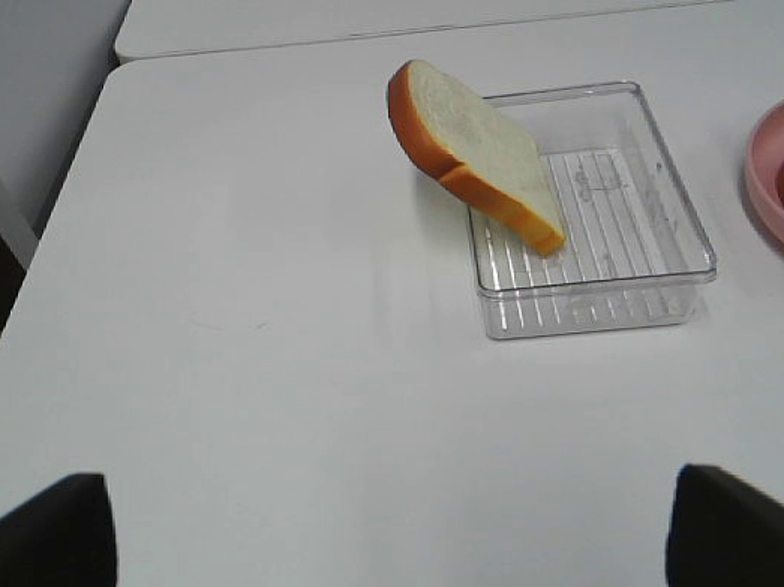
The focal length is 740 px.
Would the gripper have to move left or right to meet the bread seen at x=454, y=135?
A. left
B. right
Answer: B.
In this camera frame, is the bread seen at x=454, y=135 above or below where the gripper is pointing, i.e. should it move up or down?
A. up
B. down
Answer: A.
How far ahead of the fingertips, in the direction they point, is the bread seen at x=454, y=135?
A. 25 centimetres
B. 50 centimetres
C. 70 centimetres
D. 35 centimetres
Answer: D.
